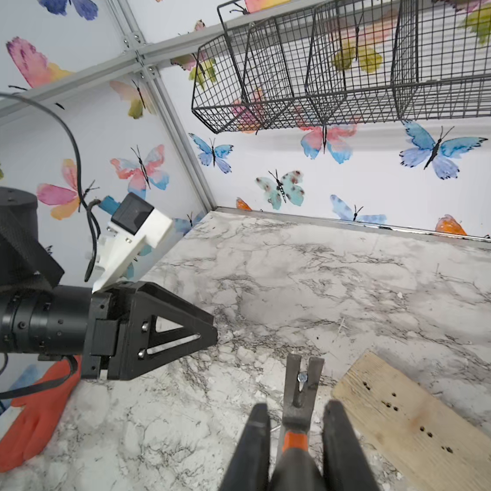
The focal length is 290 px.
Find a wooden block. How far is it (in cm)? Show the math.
Position in the image: (466, 475)
Endpoints: (408, 478), (456, 414)
Apparent span = √((456 - 408)² + (478 - 414)²) = 80 px
True span ≈ 8.3 cm
Depth = focal length · true span / apparent span = 290 · 8.3 / 80 = 30.1 cm
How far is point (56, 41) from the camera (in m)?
0.57
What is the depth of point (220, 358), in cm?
50.3
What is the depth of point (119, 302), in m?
0.24
